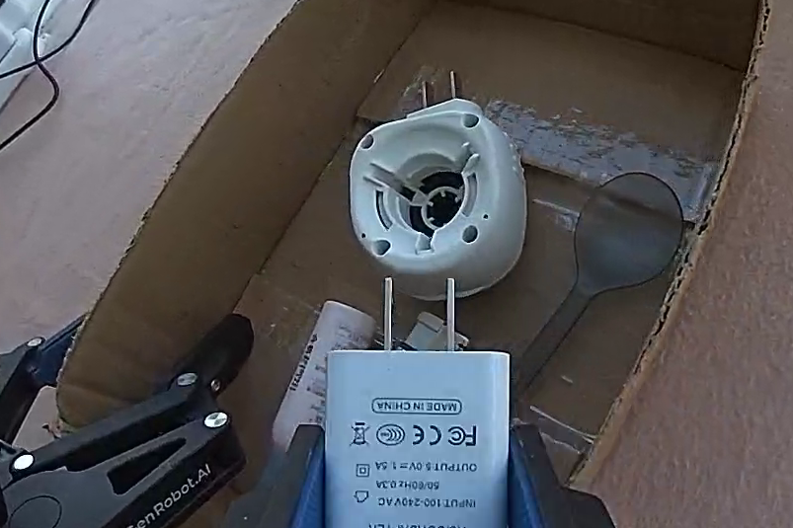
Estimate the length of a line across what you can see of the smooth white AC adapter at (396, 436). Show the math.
Actual size ≈ 3.2 cm
Opposite edges: (325, 435), (508, 439)
Apparent size = √((508 - 325)² + (439 - 435)²) = 183 px
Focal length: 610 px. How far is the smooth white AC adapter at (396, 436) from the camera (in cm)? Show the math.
Depth = focal length · actual size / apparent size = 610 · 3.2 / 183 = 10.7 cm
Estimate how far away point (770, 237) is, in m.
0.190
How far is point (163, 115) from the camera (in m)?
0.326
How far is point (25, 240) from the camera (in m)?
0.335
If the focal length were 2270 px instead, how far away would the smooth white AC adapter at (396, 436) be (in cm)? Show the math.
Depth = focal length · actual size / apparent size = 2270 · 3.2 / 183 = 39.7 cm
